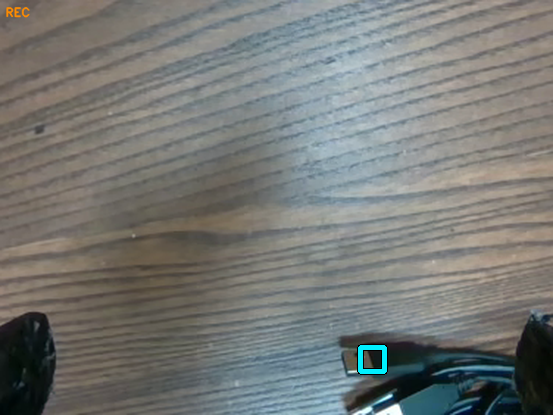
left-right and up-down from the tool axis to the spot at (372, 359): right by 4.0 cm and down by 11.2 cm
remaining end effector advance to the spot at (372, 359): 9.9 cm
